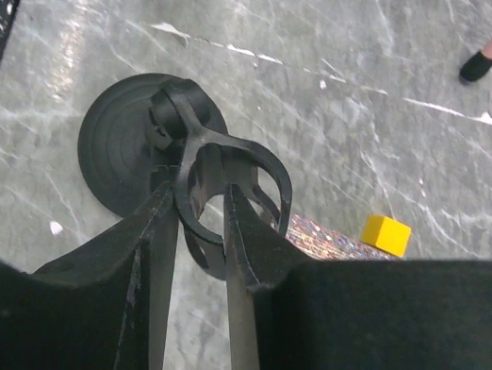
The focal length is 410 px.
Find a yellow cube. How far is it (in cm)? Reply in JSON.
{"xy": [385, 233], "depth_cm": 32.1}
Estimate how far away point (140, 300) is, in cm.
9.2
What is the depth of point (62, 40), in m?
0.32
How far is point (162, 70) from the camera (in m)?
0.33
